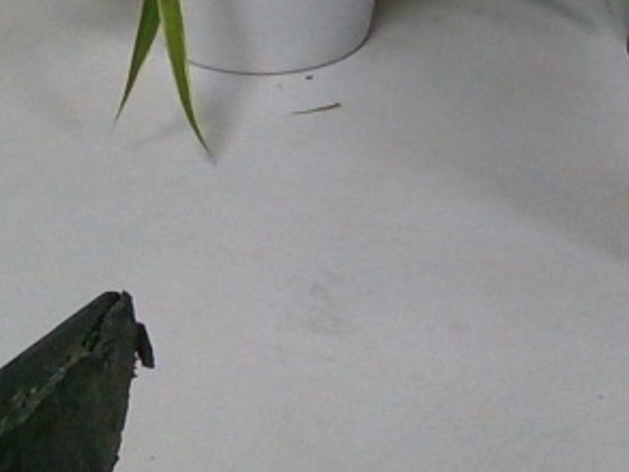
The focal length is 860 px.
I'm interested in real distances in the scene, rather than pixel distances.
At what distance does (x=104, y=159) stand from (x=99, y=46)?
0.422ft

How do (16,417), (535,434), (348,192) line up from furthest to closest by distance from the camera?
(348,192) → (535,434) → (16,417)

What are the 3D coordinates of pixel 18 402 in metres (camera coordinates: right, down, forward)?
(-0.026, 0.015, 0.082)

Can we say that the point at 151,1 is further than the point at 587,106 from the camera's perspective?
No

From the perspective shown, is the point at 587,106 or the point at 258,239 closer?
the point at 258,239

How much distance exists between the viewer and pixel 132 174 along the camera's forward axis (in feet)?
1.42

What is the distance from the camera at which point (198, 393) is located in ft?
1.06

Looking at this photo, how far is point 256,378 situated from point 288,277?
0.06m

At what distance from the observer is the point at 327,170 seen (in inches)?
17.22

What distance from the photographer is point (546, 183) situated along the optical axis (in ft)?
1.41

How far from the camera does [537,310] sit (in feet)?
1.17

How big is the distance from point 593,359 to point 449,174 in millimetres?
135

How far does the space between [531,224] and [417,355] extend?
0.10m

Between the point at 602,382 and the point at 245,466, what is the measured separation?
0.14 m

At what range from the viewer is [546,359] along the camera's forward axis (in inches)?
13.15

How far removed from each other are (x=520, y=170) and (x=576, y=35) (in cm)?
17.6

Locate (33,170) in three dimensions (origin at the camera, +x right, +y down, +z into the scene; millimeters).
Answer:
(-138, -33, 438)

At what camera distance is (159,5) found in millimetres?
378

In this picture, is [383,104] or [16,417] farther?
[383,104]

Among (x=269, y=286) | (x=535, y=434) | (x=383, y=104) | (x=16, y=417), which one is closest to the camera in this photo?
(x=16, y=417)

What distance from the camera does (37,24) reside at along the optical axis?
565 millimetres

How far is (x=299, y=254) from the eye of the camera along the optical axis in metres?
0.39

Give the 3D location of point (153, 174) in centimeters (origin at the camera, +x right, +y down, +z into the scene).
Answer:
(-7.9, -3.1, 43.4)
